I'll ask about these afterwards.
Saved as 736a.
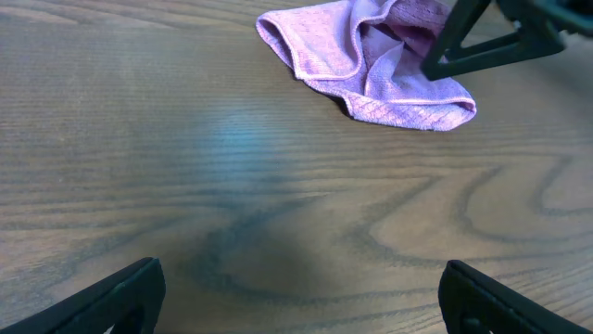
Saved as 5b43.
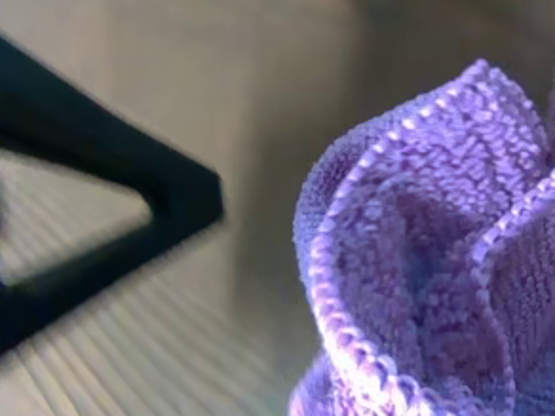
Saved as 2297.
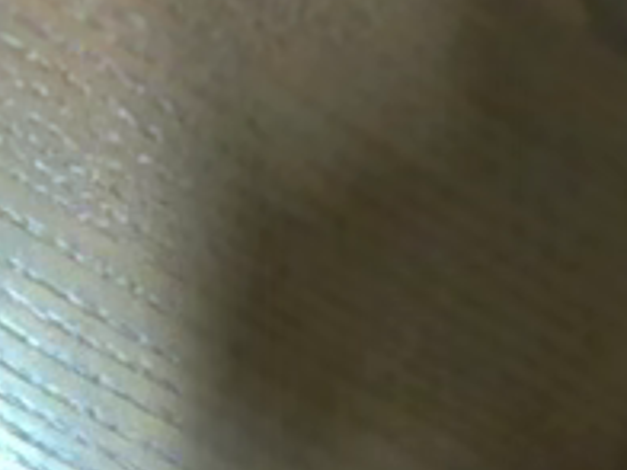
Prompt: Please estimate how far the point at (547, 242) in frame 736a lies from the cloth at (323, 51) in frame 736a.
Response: roughly 26.7 centimeters

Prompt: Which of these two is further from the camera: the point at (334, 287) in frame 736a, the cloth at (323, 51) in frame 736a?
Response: The cloth at (323, 51) in frame 736a, I'd say.

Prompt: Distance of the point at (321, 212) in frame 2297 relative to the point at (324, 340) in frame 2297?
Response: Around 2.0 centimeters, point to point.

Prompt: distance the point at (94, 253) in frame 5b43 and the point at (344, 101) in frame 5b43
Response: 10.0 centimeters

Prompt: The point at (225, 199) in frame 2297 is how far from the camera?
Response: Depth: 15.9 centimeters.

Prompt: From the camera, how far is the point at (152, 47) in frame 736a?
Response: Somewhere near 25.3 centimeters.

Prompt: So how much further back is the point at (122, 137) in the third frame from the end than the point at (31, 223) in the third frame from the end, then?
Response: About 3.9 centimeters.

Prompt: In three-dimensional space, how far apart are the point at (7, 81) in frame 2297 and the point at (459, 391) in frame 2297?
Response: Just about 8.3 centimeters.

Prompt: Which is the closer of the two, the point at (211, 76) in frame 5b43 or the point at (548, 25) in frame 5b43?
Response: It looks like the point at (548, 25) in frame 5b43 is nearer.

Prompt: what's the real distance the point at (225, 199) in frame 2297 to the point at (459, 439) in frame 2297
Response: The distance is about 5.3 centimeters.

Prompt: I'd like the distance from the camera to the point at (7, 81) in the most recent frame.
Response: Roughly 15.4 centimeters from the viewpoint.

